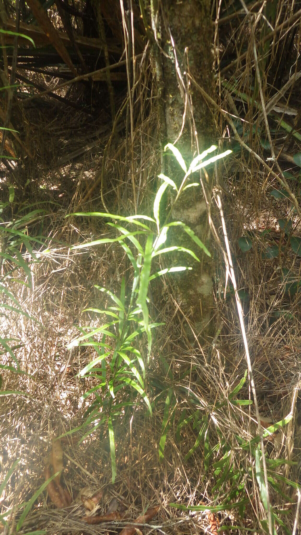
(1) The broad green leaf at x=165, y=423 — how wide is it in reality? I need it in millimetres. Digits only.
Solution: 14
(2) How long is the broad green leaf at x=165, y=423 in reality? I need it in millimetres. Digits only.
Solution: 134
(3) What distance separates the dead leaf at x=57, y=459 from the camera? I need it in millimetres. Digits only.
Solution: 992
